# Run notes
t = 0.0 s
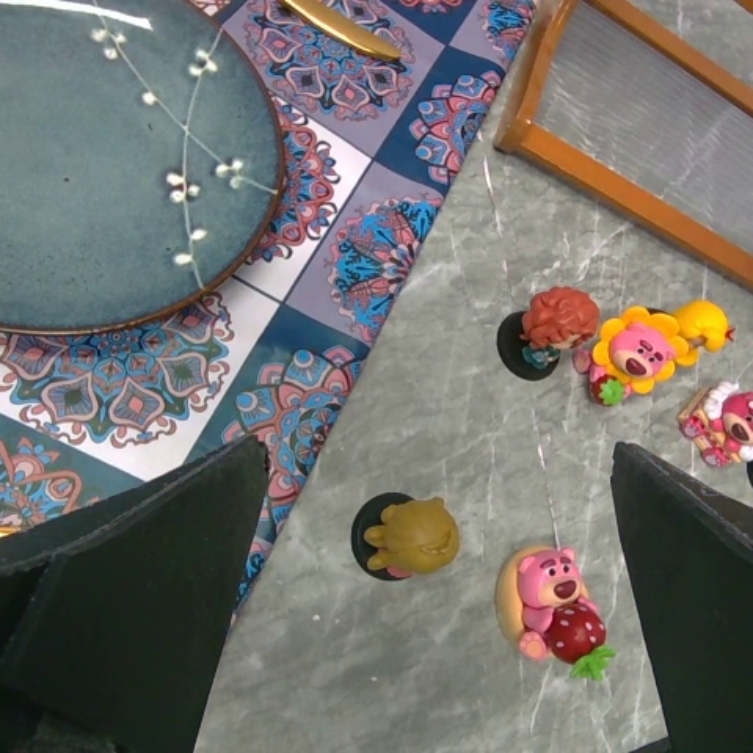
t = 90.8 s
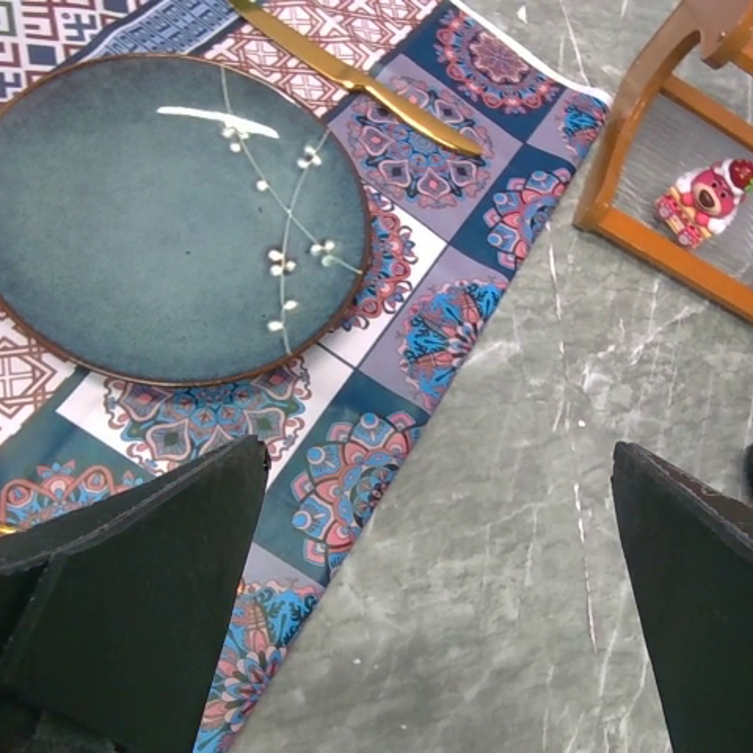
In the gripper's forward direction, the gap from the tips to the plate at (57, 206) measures 0.207 metres.
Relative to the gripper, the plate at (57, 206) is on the left.
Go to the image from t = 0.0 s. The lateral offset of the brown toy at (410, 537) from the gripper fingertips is 0.019 metres to the left.
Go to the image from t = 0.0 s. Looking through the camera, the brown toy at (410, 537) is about 0.289 metres away.
